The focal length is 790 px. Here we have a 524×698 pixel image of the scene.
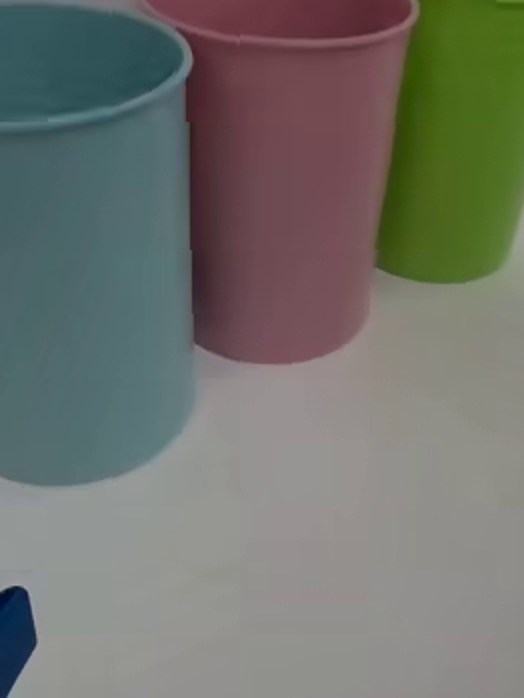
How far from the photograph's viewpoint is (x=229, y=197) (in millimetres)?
473

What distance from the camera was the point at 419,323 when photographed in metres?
0.597

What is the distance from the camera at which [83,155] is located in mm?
341

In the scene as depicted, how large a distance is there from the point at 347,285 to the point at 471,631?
24.5 cm

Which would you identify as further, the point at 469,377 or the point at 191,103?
the point at 469,377

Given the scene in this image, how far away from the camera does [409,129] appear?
560 millimetres

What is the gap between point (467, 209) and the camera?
0.591m

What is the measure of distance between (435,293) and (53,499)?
1.101 feet

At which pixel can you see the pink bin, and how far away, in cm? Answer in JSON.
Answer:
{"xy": [281, 169], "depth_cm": 45.4}

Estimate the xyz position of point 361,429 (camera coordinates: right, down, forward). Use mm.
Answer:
(65, 52, 506)

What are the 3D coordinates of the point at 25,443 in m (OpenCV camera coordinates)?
(-0.129, 0.052, 0.443)

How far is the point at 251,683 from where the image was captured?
1.212 feet

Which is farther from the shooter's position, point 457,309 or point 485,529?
point 457,309

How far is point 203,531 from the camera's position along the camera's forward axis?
44.2 centimetres

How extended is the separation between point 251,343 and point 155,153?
0.199m

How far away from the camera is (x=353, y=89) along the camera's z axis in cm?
43.5

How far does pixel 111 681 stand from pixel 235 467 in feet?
0.487

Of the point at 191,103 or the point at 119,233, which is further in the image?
the point at 191,103
